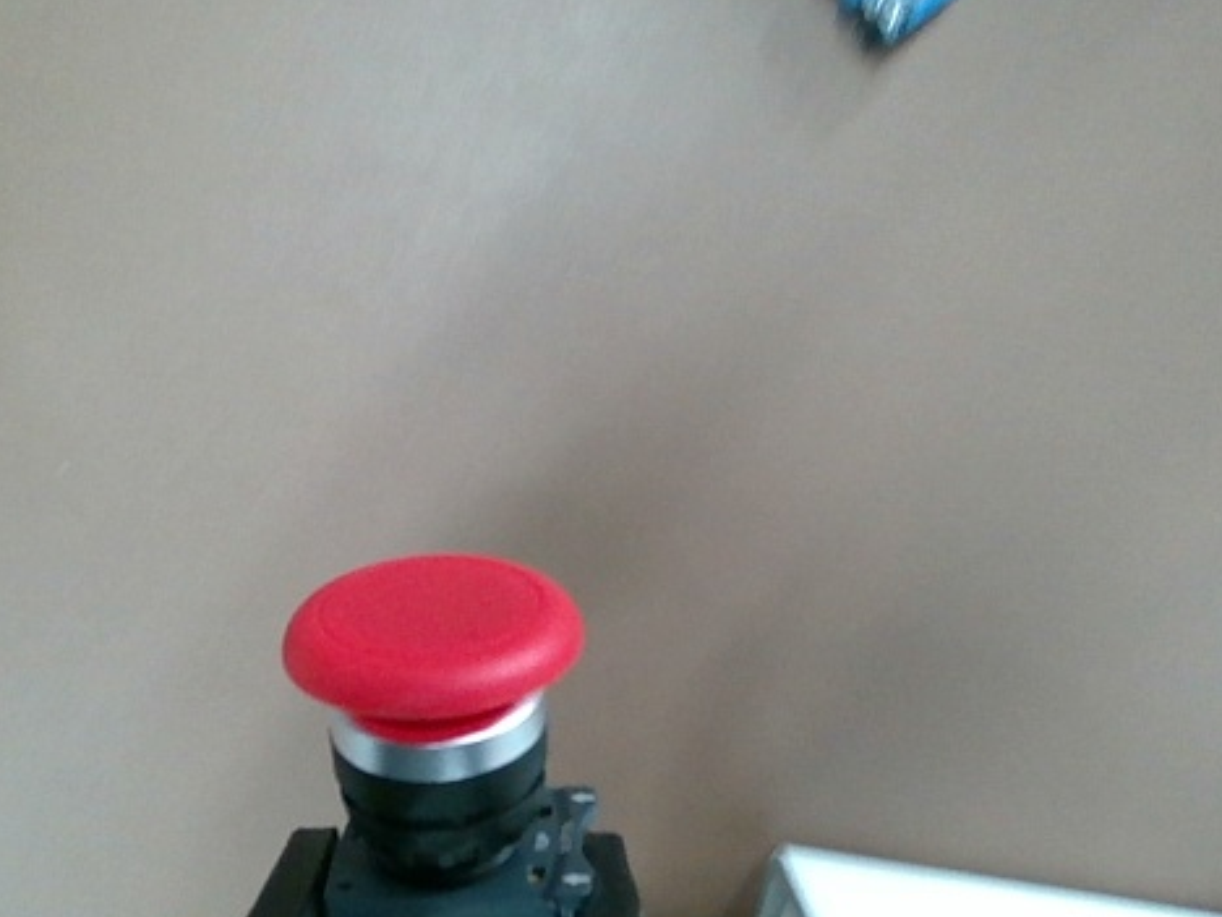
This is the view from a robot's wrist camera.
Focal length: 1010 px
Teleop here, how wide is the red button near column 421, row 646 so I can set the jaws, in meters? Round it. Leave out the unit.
0.04
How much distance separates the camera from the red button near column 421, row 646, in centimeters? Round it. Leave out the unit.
13
